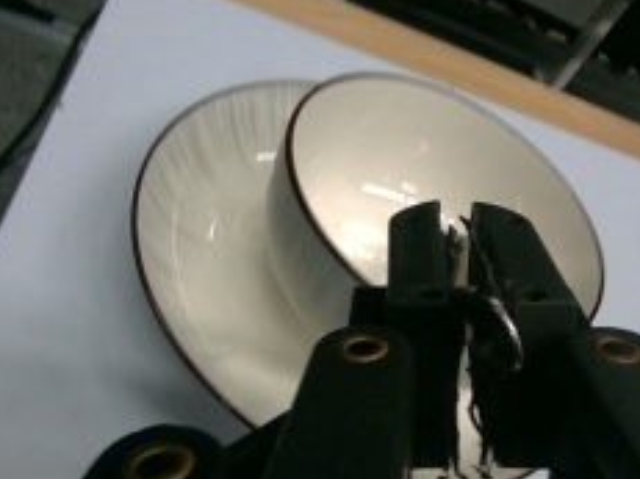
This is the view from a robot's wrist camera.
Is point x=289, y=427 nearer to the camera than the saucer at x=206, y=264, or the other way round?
point x=289, y=427
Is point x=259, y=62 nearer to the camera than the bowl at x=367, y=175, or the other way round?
the bowl at x=367, y=175
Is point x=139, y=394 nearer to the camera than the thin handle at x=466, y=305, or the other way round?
the thin handle at x=466, y=305
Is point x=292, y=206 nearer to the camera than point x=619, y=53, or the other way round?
point x=292, y=206
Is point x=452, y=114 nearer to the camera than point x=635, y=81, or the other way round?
point x=452, y=114
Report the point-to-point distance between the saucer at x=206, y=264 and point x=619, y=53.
247.0 cm
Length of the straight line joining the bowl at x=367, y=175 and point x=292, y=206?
6.2 cm
